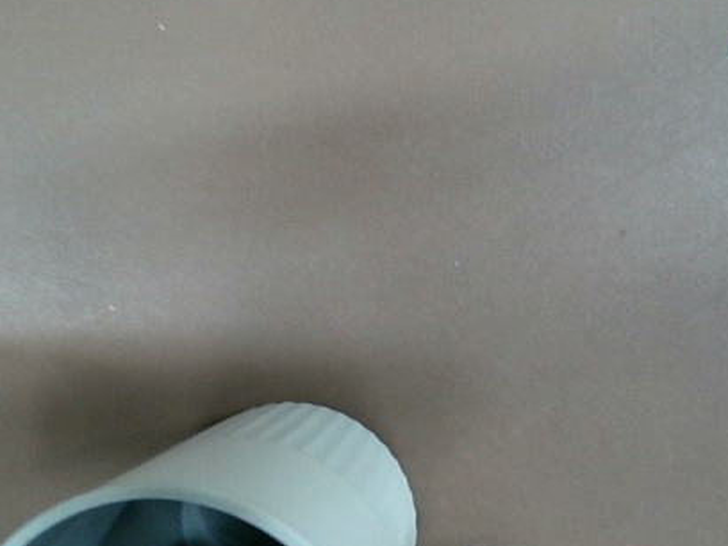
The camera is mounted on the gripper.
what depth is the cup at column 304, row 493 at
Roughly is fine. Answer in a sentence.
By my estimate, the cup at column 304, row 493 is 5 in from the camera.
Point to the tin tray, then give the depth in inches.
I can't tell, because I don't see any tin tray.
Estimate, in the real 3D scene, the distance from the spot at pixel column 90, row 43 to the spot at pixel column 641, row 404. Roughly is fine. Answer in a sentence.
The spot at pixel column 90, row 43 and the spot at pixel column 641, row 404 are 8 in apart.
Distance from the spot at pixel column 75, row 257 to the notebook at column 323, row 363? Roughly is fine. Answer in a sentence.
I'd need a view that shows the notebook, and this one doesn't.
